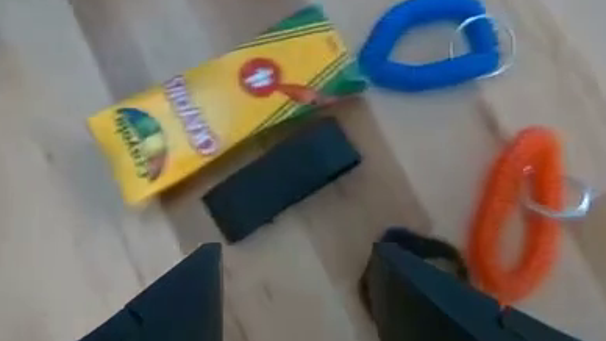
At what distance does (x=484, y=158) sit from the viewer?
0.649 ft

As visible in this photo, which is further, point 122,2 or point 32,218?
point 122,2

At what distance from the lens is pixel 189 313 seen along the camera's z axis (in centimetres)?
7.0

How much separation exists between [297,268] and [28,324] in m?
0.097

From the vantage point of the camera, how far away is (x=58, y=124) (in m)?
0.186

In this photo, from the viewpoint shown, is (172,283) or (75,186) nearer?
(172,283)

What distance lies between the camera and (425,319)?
3.15 inches

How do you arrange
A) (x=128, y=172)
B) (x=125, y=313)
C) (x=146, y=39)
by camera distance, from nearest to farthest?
(x=125, y=313) < (x=128, y=172) < (x=146, y=39)

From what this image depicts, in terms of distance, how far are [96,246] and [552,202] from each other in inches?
6.53

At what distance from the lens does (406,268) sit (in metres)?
0.091

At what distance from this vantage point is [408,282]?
0.086m

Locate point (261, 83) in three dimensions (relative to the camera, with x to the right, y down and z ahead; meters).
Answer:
(-0.015, -0.030, 0.177)

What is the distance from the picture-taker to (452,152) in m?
0.197

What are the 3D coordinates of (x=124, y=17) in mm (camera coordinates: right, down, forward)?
(-72, -61, 198)

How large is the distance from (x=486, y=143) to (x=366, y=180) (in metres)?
0.049

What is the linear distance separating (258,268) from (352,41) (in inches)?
3.77

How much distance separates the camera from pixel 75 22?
19.6 cm

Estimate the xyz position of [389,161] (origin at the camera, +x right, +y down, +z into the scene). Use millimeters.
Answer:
(32, -3, 194)

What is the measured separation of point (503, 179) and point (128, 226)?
0.452 ft

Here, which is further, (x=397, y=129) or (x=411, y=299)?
(x=397, y=129)

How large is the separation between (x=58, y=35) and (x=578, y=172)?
20.9 centimetres

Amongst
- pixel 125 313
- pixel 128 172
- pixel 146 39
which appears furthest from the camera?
pixel 146 39

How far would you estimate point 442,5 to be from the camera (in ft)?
0.666
